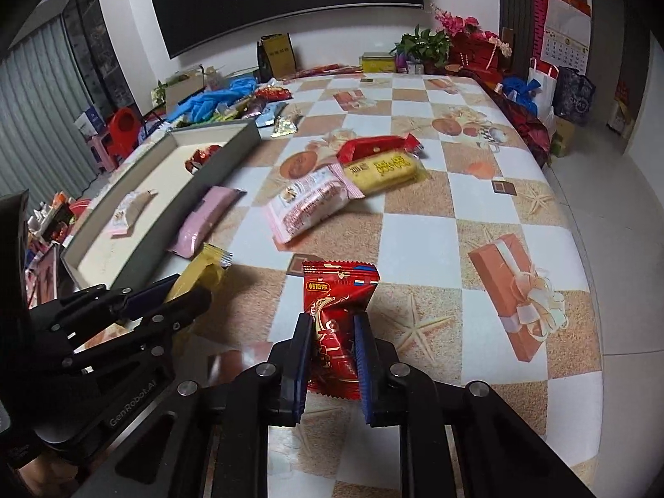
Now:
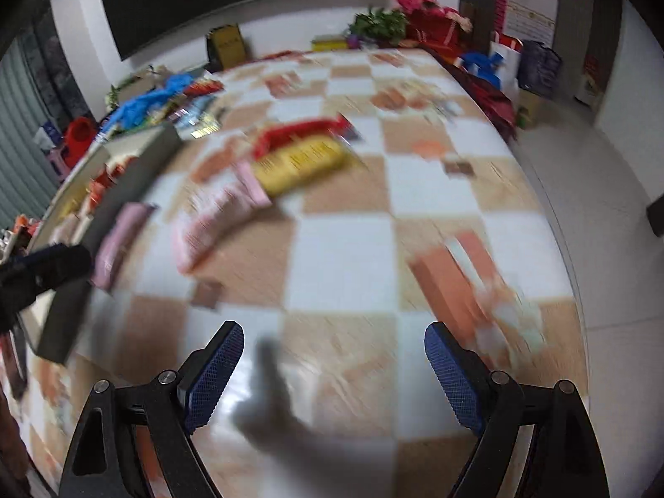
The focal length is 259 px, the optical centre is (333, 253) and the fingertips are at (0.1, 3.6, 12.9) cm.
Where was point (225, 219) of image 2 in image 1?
[326, 207]
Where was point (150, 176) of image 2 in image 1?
[232, 167]
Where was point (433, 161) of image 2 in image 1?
[484, 180]
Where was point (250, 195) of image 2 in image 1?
[348, 190]
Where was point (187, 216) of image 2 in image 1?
[284, 202]
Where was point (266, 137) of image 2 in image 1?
[350, 145]
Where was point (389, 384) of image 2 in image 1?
[456, 339]
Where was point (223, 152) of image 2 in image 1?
[307, 153]
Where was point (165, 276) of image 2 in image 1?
[260, 250]
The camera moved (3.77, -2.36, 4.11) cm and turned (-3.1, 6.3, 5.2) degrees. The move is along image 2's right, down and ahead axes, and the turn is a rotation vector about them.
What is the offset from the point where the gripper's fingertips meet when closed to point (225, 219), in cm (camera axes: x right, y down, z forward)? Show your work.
Match in image 1: (326, 207)
Lens distortion: too large to triangulate
Depth: about 15.6 cm
Right of the camera: about -7.0 cm
Down from the camera: about -2.2 cm
Offset = (right, down, depth) - fingertips = (-7.0, -2.2, 15.6) - (0.1, 3.6, 12.9) = (-7.1, -5.8, 2.7) cm
Between the fingers? no
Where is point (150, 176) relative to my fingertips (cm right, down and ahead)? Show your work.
Match in image 1: (232, 167)
Lens distortion: too large to triangulate
Depth: about 21.6 cm
Right of the camera: about -19.5 cm
Down from the camera: about -8.2 cm
Offset = (right, down, depth) - fingertips = (-19.5, -8.2, 21.6) - (0.1, 3.6, 12.9) = (-19.6, -11.8, 8.7) cm
Between the fingers? no
